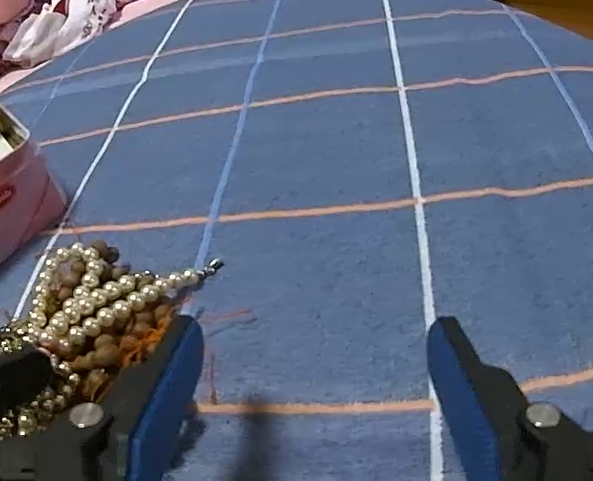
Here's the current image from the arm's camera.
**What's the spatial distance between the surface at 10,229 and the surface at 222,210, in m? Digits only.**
0.120

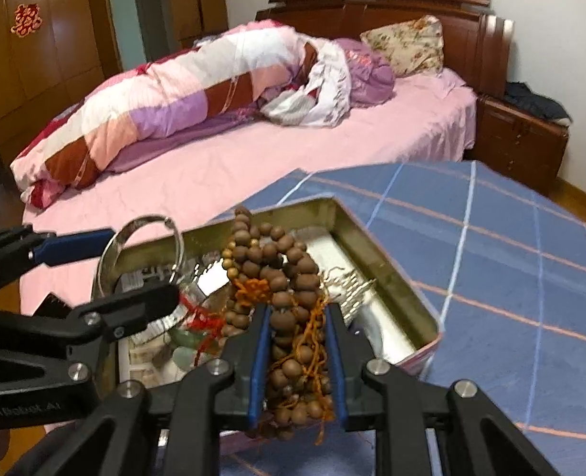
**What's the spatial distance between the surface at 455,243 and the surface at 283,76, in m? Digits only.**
0.840

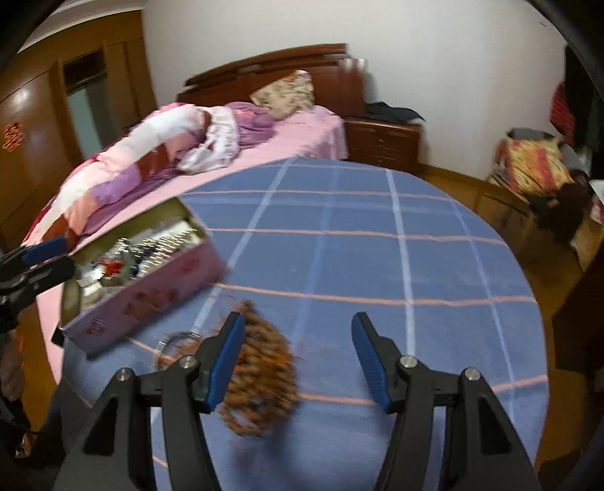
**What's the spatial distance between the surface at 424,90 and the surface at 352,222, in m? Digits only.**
1.790

